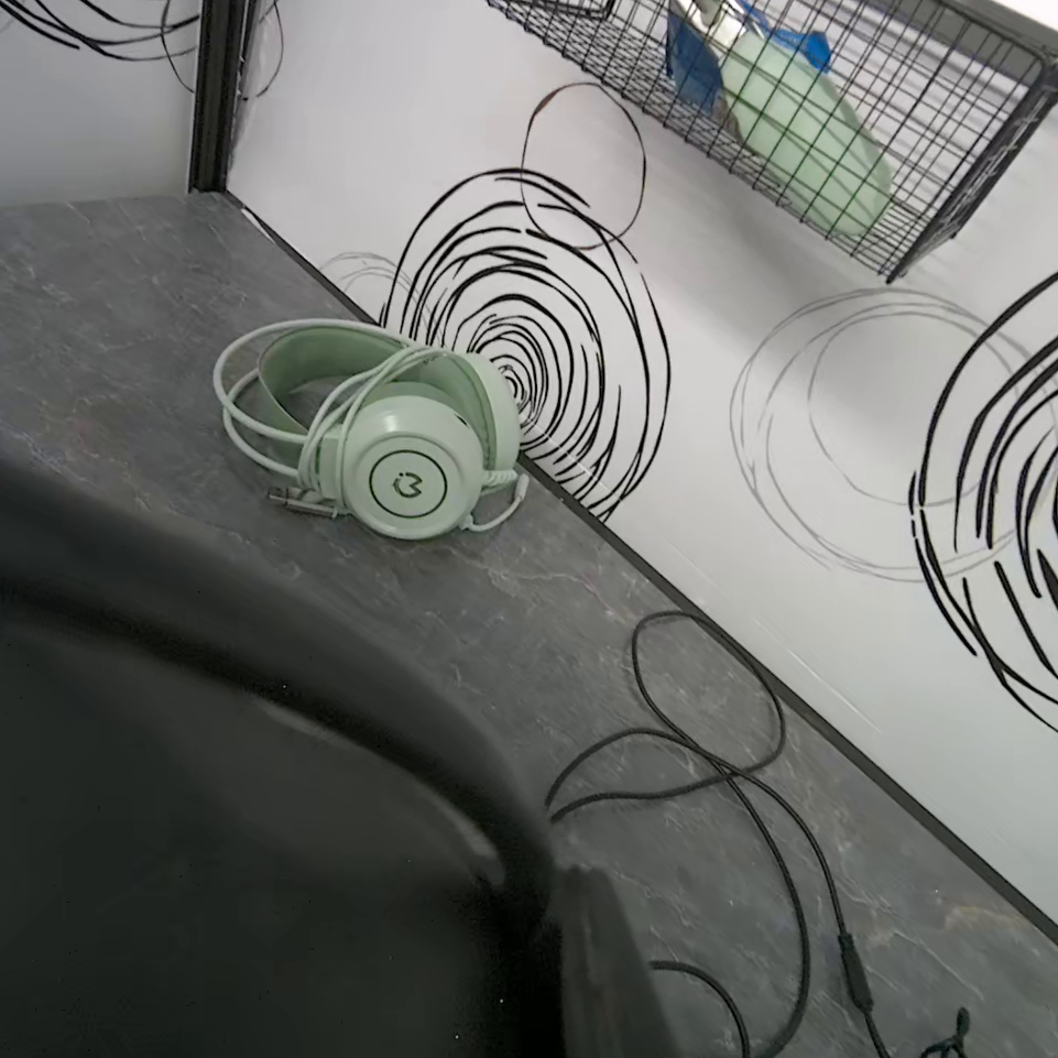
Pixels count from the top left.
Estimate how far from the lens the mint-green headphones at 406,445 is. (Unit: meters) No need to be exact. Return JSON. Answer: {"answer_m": 0.47}
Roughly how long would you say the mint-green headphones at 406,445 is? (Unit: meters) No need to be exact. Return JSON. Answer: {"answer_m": 0.25}
